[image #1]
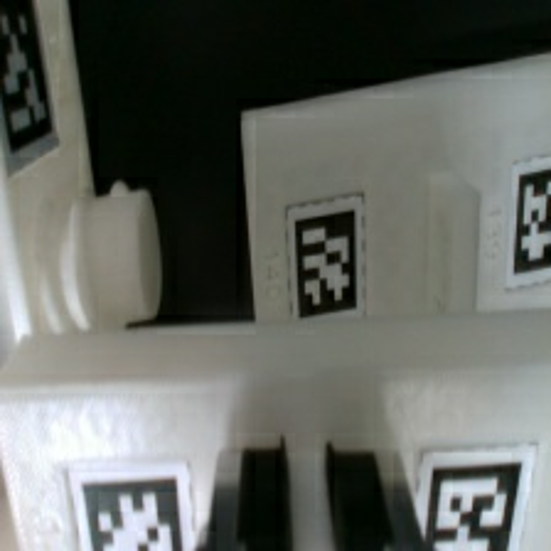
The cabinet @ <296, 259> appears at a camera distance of 127 millimetres.
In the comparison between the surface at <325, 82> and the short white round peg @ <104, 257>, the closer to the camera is the short white round peg @ <104, 257>.
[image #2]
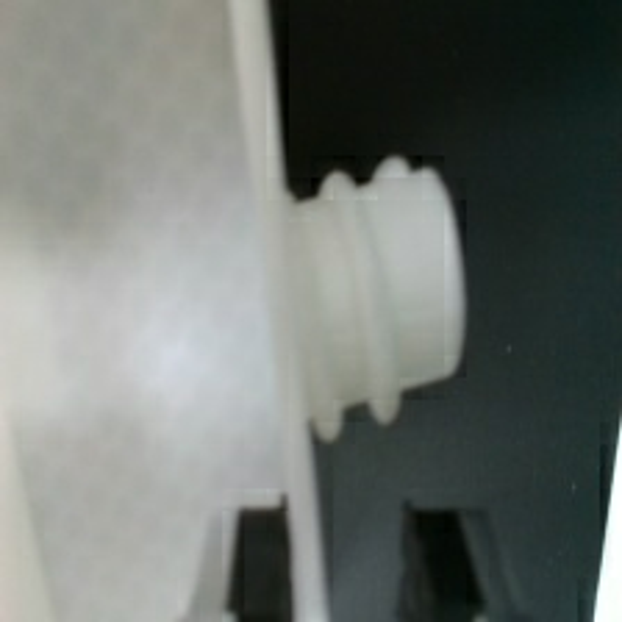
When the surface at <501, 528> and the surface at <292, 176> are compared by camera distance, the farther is the surface at <501, 528>.
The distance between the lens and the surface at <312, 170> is 101 millimetres.
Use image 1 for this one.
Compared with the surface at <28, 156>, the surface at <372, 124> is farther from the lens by 29 millimetres.
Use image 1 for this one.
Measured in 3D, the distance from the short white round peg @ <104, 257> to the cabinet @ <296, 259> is 58 millimetres.
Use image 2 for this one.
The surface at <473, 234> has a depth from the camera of 107 millimetres.
